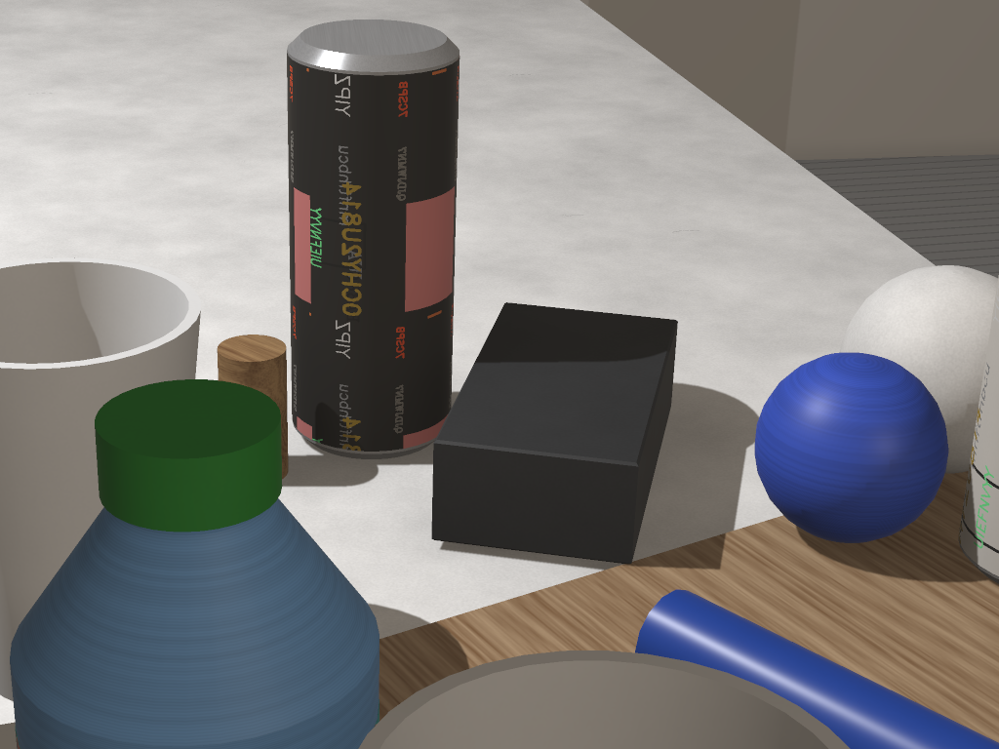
Please tell me the depth of the can at x=372, y=234 as seen from the camera.
Maybe 0.564 m.

As seen in the photo, which lies farther from the camera: the spot at x=603, y=67 or the ball at x=851, y=447?
I'd go with the spot at x=603, y=67.

From the camera, how far is the bottle at x=195, y=596?
Its depth is about 0.294 m.

How much distance lies between the ball at x=851, y=447 and the can at x=372, y=234, point to point?
Estimated: 0.158 m.

what depth is the box at x=556, y=434 at
It's about 0.539 m away.

